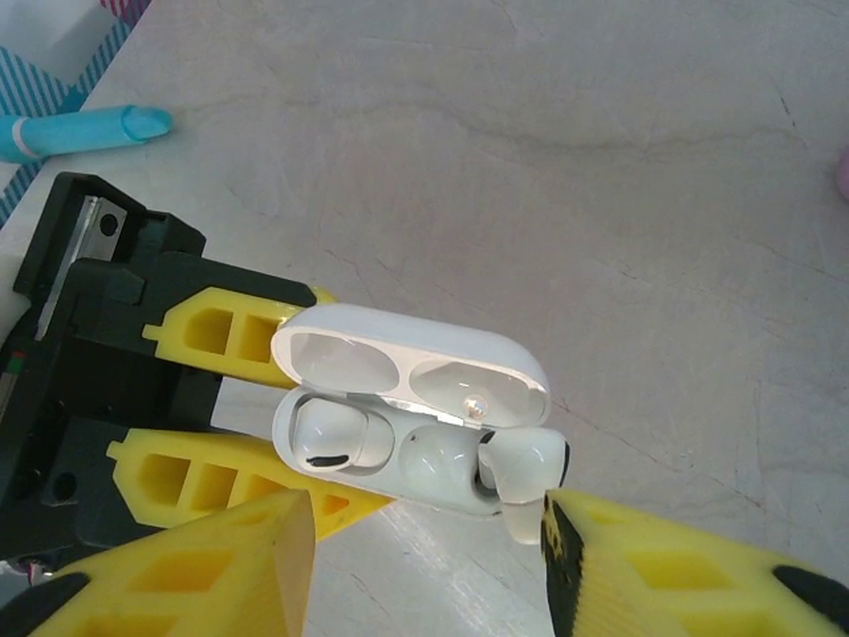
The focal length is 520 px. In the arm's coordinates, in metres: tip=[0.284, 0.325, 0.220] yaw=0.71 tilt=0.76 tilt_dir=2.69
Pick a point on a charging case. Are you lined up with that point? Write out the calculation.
Charging case: pixel (398, 348)
Going straight down, the gripper lands at: (460, 504)
Error right in the image ≈ -0.006 m
Error up in the image ≈ 0.031 m
Image right, in the arm's axes = (cos(yaw), sin(yaw)) = (cos(0.71), sin(0.71)) = (0.758, 0.652)
Image up, in the arm's axes = (-sin(yaw), cos(yaw)) = (-0.652, 0.758)
Move = error right · image right + error up · image up = -0.006 · (0.758, 0.652) + 0.031 · (-0.652, 0.758) = (-0.025, 0.020) m
New position = tip + move = (0.284, 0.325) + (-0.025, 0.020) = (0.259, 0.345) m
Distance to move = √((-0.025)² + 0.020²) = 0.032 m
Lined up (within 0.02 m)? 0.032 ≥ 0.02, so no
